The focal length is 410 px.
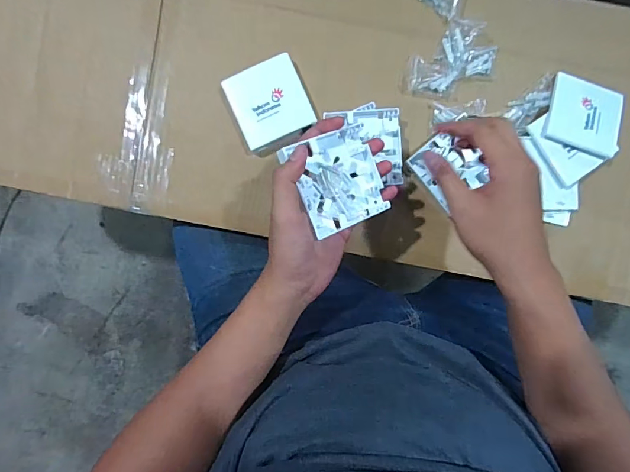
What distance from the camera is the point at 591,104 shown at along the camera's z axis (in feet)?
1.526

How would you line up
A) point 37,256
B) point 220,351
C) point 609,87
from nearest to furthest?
point 220,351 < point 609,87 < point 37,256

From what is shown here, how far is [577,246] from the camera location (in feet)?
1.566

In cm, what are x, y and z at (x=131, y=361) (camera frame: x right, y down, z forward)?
(-57.5, 39.7, 127.6)

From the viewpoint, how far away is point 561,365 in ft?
1.080

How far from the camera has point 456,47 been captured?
1.563 feet

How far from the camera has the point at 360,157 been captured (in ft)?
1.316

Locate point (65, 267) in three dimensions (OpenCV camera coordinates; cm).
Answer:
(-76.7, 9.9, 127.6)

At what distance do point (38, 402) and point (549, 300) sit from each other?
58.89 inches

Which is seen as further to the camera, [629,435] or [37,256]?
[37,256]

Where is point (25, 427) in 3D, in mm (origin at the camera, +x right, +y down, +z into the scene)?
(-901, 600, 1265)

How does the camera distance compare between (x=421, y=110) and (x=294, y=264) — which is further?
(x=421, y=110)

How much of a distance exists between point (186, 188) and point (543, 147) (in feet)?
1.405

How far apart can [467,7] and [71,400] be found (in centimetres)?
145.7

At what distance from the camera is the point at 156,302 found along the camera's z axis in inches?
50.51

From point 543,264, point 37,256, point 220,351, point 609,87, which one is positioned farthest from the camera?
point 37,256

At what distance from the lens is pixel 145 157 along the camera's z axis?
1.676ft

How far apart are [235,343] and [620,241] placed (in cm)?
46.6

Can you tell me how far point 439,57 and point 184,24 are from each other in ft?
0.999

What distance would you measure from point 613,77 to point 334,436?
0.518m

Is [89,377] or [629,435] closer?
[629,435]

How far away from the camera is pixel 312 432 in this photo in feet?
1.032

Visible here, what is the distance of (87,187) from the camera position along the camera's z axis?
0.512 m
